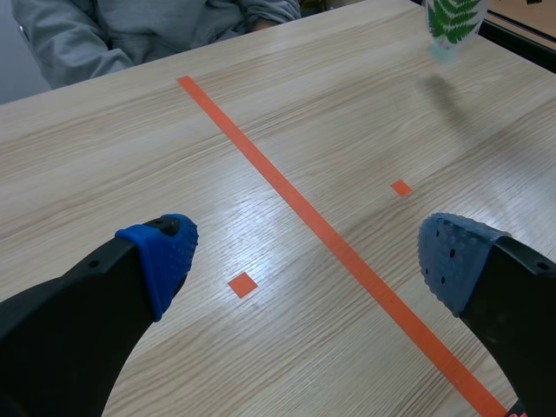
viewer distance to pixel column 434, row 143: 43.4 centimeters.
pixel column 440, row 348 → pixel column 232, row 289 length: 18.7 centimeters.
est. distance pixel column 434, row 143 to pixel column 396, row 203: 12.0 centimeters.
